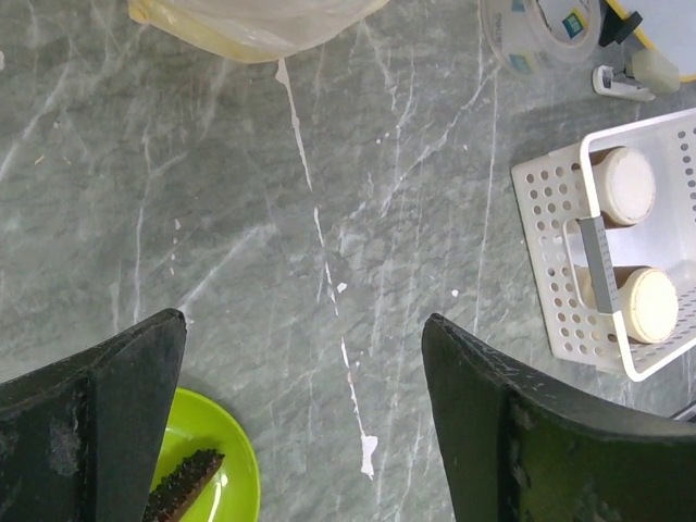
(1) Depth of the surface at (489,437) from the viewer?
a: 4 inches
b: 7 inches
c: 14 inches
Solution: a
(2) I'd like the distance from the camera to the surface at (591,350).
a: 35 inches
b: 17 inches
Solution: b
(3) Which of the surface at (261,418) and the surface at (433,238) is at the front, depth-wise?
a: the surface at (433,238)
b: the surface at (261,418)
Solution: b
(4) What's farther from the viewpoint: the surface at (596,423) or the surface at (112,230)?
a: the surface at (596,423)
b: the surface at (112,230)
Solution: b
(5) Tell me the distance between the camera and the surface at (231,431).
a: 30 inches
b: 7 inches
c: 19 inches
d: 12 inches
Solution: d
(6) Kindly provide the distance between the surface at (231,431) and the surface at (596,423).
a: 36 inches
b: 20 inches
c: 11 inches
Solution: c
